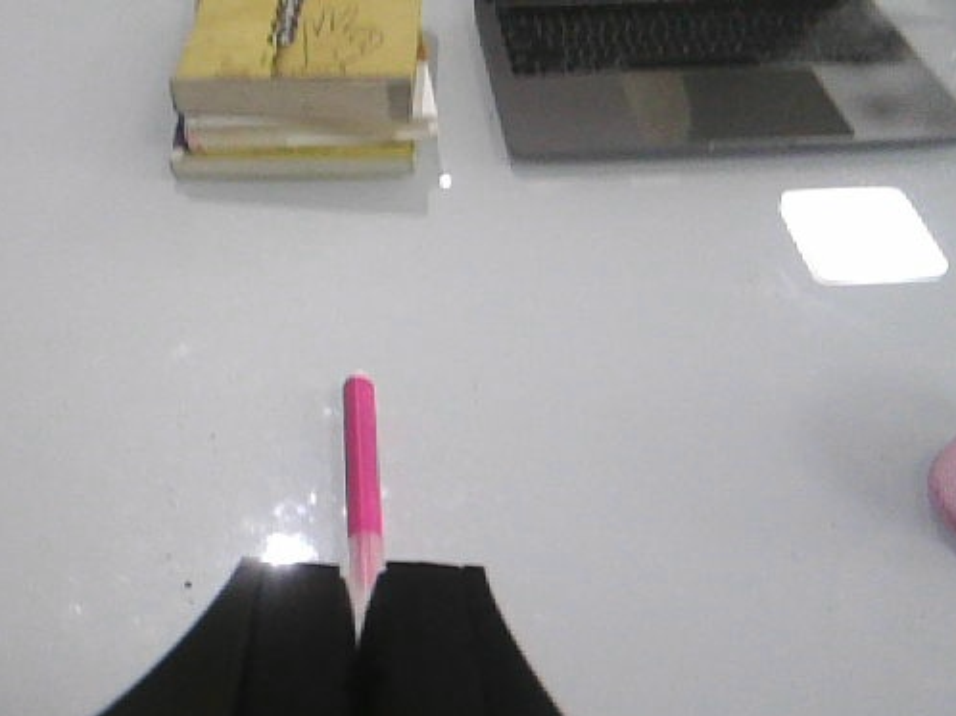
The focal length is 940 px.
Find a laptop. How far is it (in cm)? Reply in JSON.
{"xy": [597, 77], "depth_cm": 64.7}
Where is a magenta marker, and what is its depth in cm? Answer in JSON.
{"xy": [358, 388], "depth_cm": 46.1}
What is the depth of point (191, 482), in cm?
44.5
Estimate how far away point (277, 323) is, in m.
0.512
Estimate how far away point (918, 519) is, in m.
0.429
